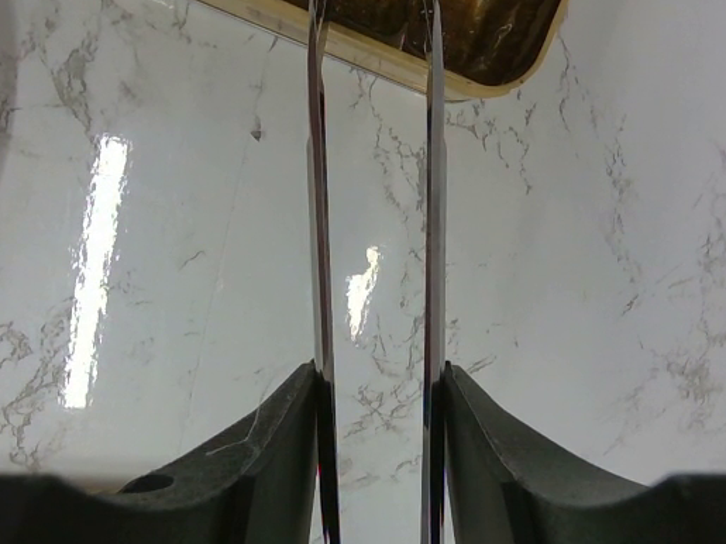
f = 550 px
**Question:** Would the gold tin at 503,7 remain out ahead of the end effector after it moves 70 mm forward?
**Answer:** Yes.

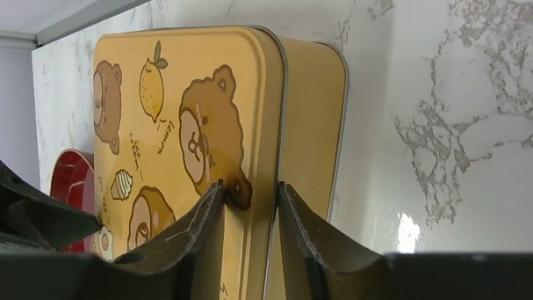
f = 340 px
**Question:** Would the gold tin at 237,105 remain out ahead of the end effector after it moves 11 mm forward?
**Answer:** Yes.

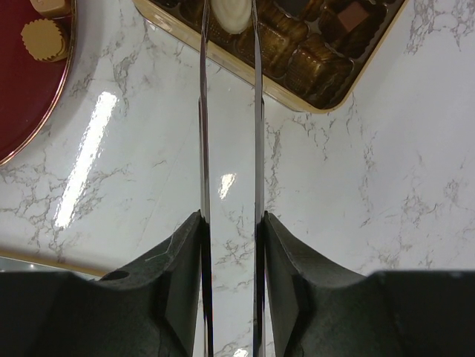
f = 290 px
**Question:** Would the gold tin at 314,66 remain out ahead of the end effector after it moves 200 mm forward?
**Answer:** No.

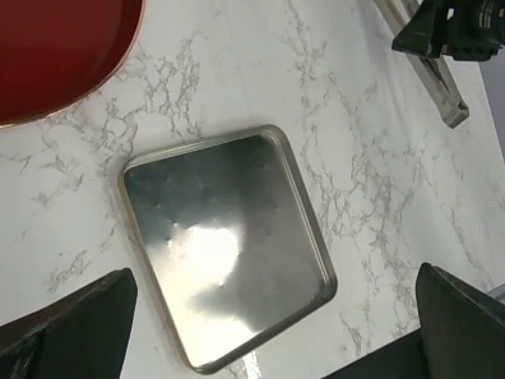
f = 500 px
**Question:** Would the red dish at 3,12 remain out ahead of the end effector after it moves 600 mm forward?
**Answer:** No.

